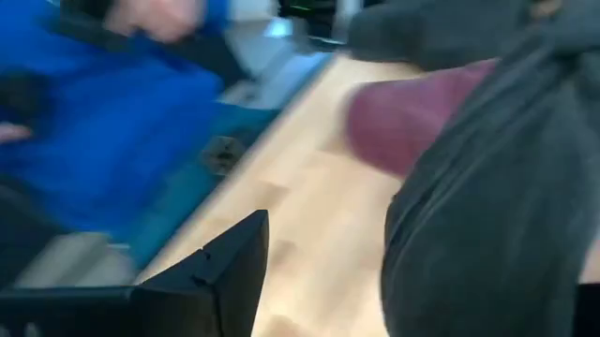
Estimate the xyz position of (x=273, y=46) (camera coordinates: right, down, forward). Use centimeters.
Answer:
(-31.9, -120.8, 296.4)

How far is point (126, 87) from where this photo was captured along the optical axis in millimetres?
542

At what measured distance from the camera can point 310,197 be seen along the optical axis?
370mm

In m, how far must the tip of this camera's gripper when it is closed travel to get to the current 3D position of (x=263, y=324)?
0.23

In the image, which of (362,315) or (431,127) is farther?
(431,127)

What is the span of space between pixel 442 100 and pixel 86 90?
21.82 inches

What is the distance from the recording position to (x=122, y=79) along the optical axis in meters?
0.54

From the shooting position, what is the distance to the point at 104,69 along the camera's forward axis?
0.52 metres

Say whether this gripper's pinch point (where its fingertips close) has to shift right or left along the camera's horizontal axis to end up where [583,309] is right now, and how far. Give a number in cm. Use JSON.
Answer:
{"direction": "right", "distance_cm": 2.7}

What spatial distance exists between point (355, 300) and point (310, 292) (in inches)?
1.79

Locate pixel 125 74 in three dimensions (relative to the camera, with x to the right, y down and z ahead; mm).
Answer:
(-325, -171, 541)

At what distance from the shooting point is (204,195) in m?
0.53

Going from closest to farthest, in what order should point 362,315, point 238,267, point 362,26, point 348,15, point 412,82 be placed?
point 238,267 < point 362,315 < point 412,82 < point 362,26 < point 348,15

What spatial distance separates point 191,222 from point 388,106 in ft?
0.99

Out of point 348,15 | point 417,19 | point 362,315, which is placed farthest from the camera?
point 348,15

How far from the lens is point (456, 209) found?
0.08 meters

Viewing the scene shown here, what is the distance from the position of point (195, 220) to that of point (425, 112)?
1.067 ft

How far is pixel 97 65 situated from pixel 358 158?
0.47m

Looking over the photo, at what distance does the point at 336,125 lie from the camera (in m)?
0.44

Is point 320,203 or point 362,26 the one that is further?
point 362,26

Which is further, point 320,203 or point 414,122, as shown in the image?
point 320,203

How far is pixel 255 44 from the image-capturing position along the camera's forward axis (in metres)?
3.16

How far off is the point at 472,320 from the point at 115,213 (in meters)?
0.66

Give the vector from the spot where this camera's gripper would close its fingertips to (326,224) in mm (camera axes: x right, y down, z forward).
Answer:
(13, 43, 229)

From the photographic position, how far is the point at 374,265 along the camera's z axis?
0.29 m

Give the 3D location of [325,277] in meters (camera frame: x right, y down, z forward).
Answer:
(0.020, 0.107, 0.299)

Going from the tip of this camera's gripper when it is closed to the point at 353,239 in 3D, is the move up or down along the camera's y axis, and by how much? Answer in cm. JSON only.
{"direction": "down", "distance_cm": 5.4}
